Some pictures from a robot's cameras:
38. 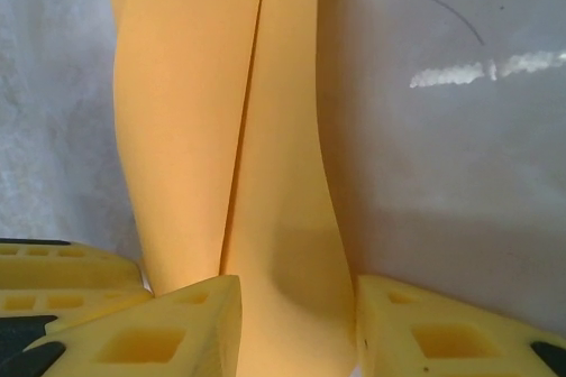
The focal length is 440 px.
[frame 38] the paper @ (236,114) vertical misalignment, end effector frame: Up: 1.3 inches.
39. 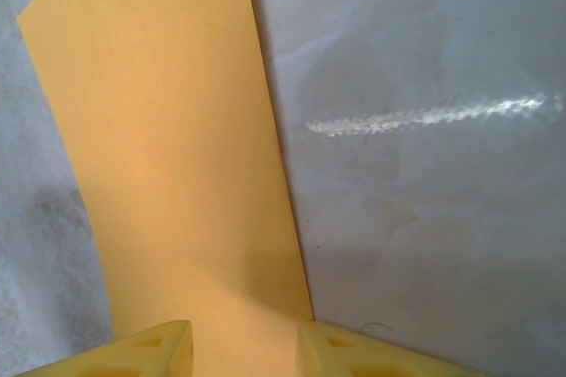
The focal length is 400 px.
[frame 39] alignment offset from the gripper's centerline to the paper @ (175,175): Left: 0.8 inches and up: 1.1 inches.
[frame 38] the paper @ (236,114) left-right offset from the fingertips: Left: 0.5 inches.
